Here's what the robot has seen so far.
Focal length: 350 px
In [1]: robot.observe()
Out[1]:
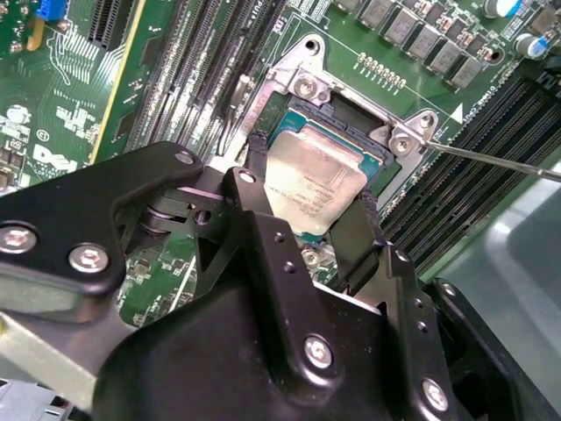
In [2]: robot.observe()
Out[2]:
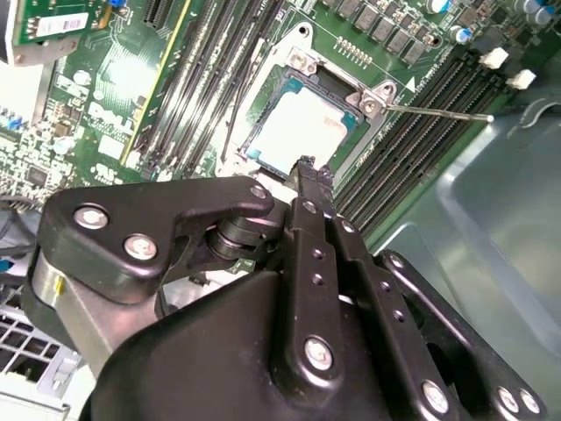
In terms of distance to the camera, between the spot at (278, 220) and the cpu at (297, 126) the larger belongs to the cpu at (297, 126).
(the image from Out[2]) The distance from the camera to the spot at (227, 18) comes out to 17 cm.
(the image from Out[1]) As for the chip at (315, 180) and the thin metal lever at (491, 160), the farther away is the chip.
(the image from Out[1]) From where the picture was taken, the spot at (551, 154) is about 15 cm away.
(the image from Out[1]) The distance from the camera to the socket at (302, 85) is 13 cm.
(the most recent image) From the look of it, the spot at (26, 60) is 13 cm from the camera.
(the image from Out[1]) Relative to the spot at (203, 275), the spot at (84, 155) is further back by 5 cm.
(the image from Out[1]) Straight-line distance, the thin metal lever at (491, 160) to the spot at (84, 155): 16 cm.
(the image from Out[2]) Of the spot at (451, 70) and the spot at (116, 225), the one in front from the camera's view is the spot at (116, 225).
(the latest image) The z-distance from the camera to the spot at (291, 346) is 6 cm.
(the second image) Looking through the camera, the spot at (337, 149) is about 21 cm away.
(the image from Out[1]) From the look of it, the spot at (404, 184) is 16 cm from the camera.
